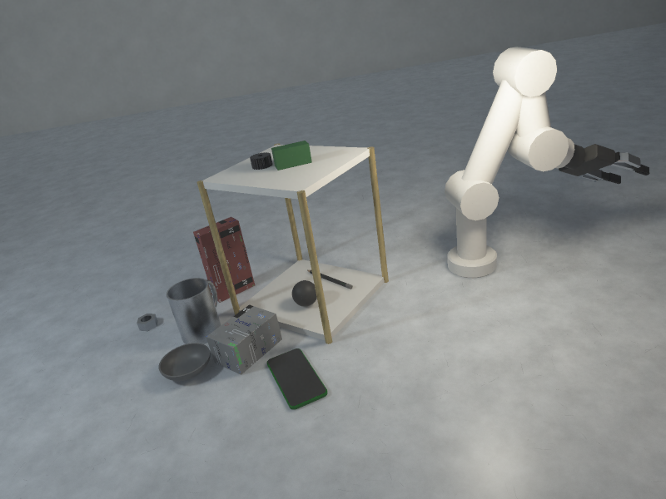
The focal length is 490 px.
**What's the distance to the block at 291,155 from the camera position (centimeters)? A rough figure will do. Tell me briefly.**
Estimated at 95 cm.

**Is the camera more than 70 cm away from the phone at 296,378? True or false?**
true

**How far back from the lens is the surface at 548,452 (centimeters)? A rough figure will do. Tell me briefly.**
Somewhere near 68 cm.

**How much distance separates the camera from the box at 244,338 (centimeters)? A rough figure will do. Tell me briefly.**
Maybe 91 cm.

**Estimate the distance that separates the mug at 194,309 and the phone at 296,378. Answer in centimeters. A rough figure will do. Tell me briefly.**
Somewhere around 26 cm.

**Is the surface at 481,171 in front of the surface at 336,205, as seen from the camera? True or false?**
true

**Which would the camera see as farther away: the mug at 194,309 or the surface at 449,234? Answer in a sentence.**
I think the surface at 449,234.

